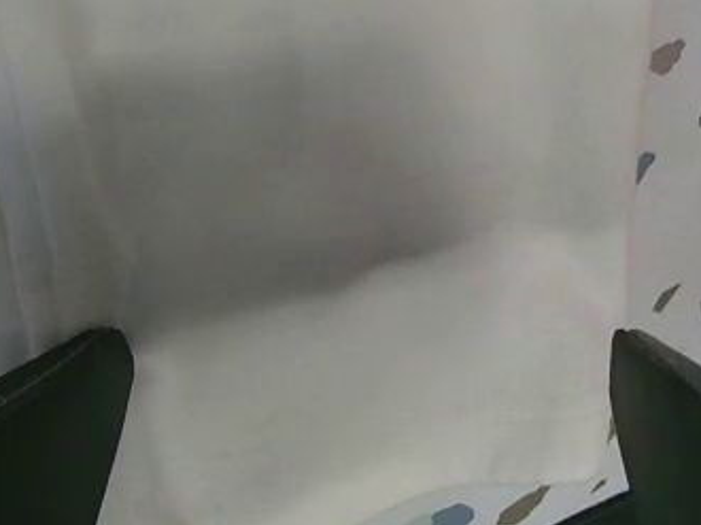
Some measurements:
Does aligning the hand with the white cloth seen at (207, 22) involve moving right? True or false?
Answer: False
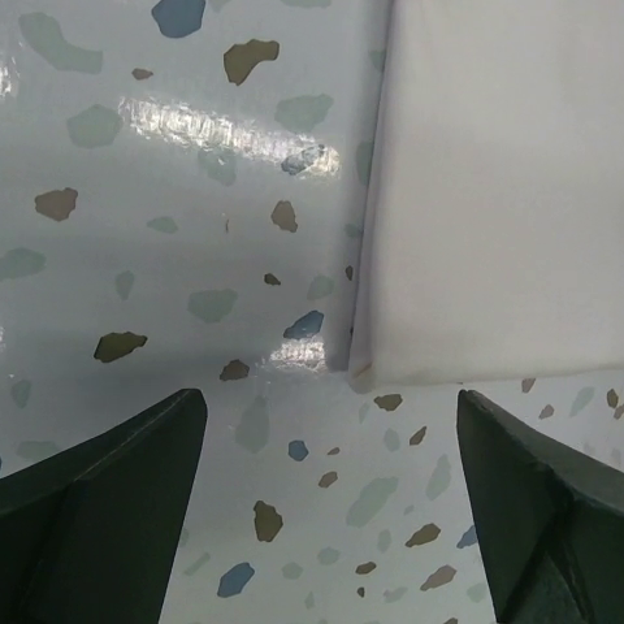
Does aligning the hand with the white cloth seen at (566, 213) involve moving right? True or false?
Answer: True
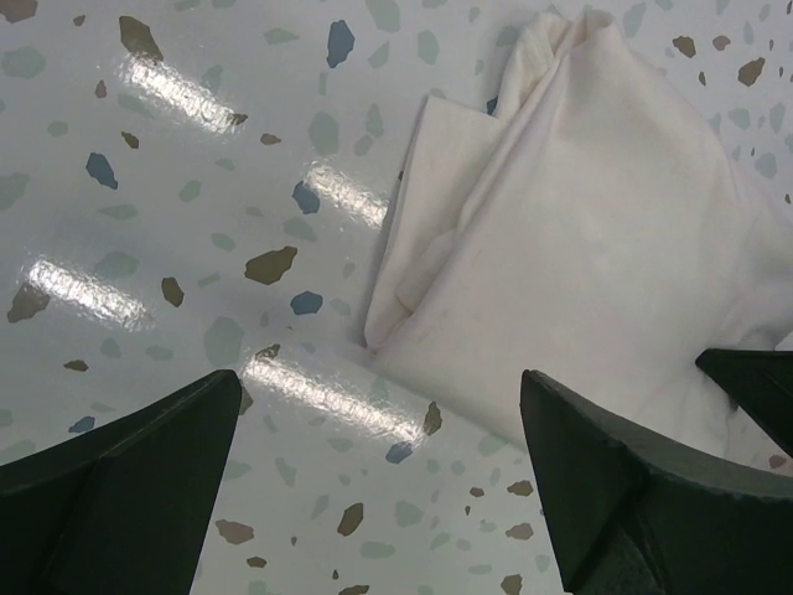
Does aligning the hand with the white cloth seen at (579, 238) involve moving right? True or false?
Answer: True
